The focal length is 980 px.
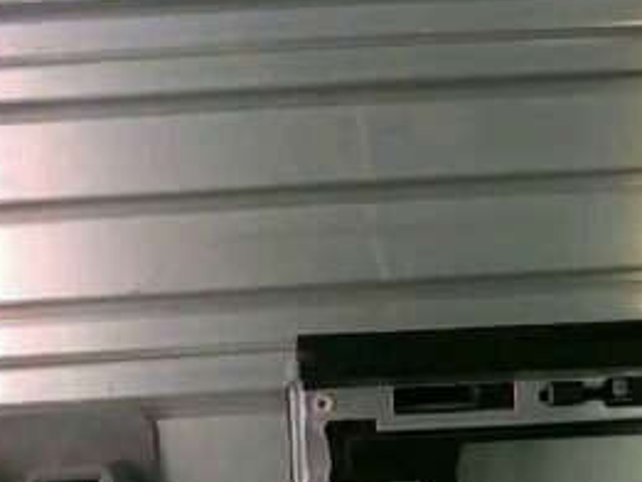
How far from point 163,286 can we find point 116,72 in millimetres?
87

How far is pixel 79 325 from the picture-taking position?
376mm

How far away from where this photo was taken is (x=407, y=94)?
0.397m

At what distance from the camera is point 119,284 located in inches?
14.95

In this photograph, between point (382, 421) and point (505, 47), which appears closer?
point (382, 421)

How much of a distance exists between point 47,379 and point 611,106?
0.811 feet

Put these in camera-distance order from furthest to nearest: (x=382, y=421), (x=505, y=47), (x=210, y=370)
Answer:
(x=505, y=47), (x=210, y=370), (x=382, y=421)

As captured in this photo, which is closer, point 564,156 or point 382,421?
point 382,421

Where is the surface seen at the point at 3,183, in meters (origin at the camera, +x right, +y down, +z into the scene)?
(-0.124, -0.022, 0.384)

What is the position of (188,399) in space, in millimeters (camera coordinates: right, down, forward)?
(-52, 62, 373)

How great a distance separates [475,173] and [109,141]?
0.475ft

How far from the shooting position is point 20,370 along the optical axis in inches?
14.67

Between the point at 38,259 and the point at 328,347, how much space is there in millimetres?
204

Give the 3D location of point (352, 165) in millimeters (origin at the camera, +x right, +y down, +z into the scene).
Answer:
(12, -29, 391)

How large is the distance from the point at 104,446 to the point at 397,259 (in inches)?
5.30

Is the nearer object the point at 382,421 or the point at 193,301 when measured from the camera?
the point at 382,421

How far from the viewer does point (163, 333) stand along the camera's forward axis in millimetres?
377

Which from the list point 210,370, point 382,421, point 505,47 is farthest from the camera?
point 505,47

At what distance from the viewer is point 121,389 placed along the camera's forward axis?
0.373 metres

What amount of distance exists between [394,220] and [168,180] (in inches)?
3.55

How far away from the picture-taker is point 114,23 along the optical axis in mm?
396

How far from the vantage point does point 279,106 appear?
39.4cm

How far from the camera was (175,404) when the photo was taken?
373 millimetres
